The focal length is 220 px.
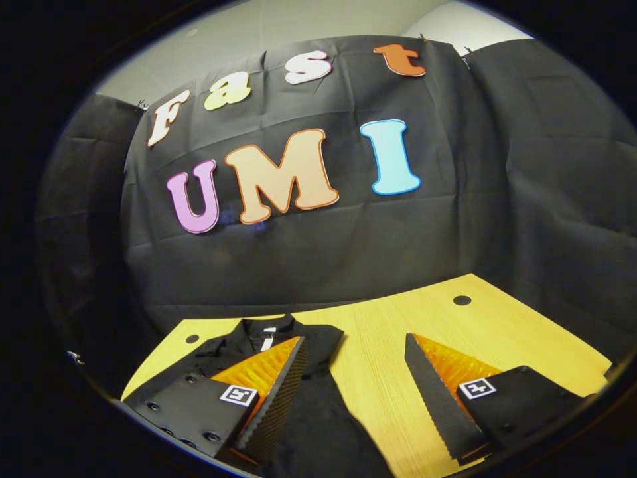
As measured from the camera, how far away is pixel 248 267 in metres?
0.765

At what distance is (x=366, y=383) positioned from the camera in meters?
0.292

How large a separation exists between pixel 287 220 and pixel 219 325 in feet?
1.491

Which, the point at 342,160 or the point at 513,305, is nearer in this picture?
the point at 513,305

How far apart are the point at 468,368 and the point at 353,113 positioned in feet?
2.623

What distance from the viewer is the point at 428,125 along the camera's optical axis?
595 mm

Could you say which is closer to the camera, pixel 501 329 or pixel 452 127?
pixel 501 329

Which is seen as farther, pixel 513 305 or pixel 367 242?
pixel 367 242

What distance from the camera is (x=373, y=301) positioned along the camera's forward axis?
0.590 metres

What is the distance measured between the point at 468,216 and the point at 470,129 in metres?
0.390

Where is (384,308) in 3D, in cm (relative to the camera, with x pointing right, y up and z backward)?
(17.5, -20.9, -53.9)

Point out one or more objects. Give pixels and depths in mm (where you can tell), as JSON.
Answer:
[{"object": "garment", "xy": [318, 431]}, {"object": "collar", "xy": [268, 328], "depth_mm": 523}, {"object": "table", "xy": [497, 332], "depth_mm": 300}]

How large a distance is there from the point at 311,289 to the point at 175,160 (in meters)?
0.860

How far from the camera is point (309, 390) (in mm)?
293

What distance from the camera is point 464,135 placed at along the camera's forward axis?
57.6 cm

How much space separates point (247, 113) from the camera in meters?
0.687

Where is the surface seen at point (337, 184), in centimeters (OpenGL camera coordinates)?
(5.7, 20.1, -68.1)

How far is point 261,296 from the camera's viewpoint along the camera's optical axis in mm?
778
